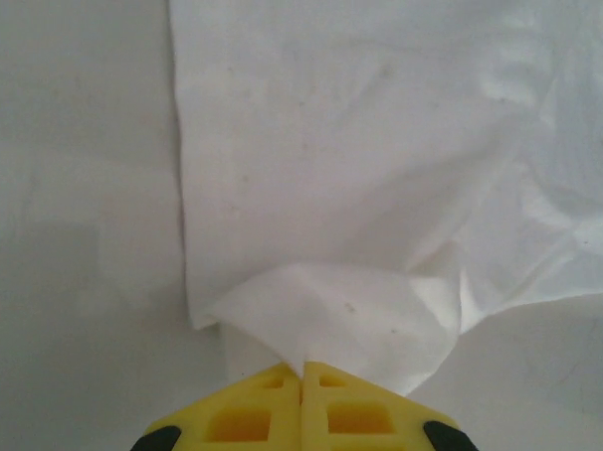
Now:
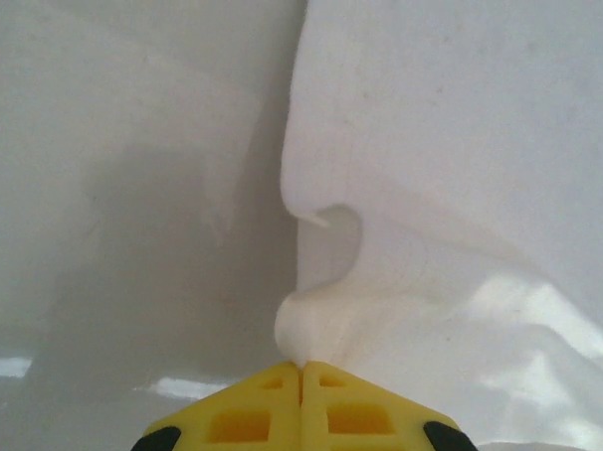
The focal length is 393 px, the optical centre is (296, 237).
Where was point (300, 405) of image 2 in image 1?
on the gripper
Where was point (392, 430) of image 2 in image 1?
on the gripper
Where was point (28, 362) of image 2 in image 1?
out of view
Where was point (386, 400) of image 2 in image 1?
on the gripper
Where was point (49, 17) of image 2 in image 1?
out of view
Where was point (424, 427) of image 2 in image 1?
on the gripper
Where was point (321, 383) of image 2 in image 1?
on the gripper
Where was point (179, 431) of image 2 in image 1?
on the gripper
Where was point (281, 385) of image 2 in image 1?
on the gripper
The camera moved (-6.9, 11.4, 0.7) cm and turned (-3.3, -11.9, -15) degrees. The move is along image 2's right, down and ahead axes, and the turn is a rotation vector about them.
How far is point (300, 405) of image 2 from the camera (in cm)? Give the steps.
Same point in image 1: it moves with the camera, so can't triangulate
Estimated depth ≈ 7.1 cm
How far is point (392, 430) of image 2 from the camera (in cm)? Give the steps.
Same point in image 1: it moves with the camera, so can't triangulate
Estimated depth ≈ 6.4 cm
